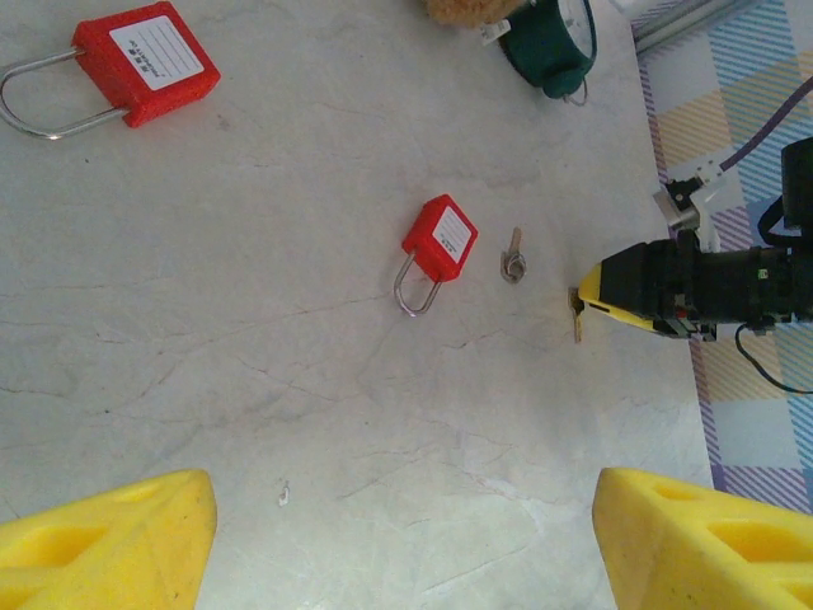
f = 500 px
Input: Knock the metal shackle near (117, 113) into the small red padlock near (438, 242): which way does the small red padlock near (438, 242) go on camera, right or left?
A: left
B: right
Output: B
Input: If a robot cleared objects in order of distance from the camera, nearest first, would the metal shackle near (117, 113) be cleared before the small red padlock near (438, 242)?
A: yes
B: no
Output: A
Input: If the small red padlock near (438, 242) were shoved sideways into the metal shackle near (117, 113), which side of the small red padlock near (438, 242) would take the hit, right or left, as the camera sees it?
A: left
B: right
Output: A
